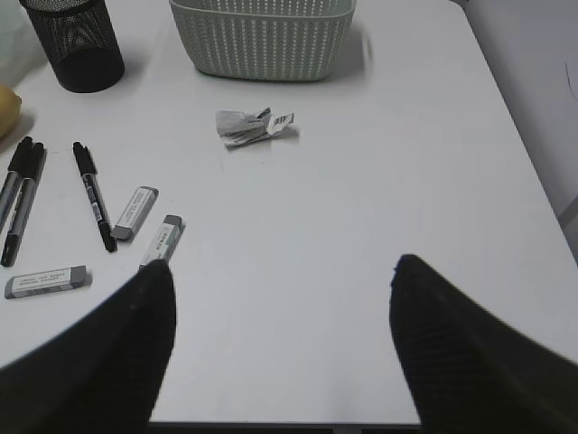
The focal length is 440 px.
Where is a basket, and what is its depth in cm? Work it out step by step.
Position in the image: (254, 40)
Edges: (181, 40), (343, 40)
Apparent span = 343 − 181 = 162 px
Physical span ≈ 17.5 cm
Distance from the camera = focal length × physical span ÷ apparent span = 440 × 17.5 ÷ 162 = 47.5 cm
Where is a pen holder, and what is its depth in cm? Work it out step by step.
Position in the image: (75, 32)
Edges: (46, 52), (110, 21)
Apparent span = √((110 − 46)² + (52 − 21)²) = 71 px
Physical span ≈ 7.2 cm
Distance from the camera = focal length × physical span ÷ apparent span = 440 × 7.2 ÷ 71 = 44.6 cm
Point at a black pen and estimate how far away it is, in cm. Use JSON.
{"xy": [87, 167], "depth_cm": 41.8}
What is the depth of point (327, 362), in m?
0.32
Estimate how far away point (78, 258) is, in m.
0.37
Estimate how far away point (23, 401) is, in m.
0.06
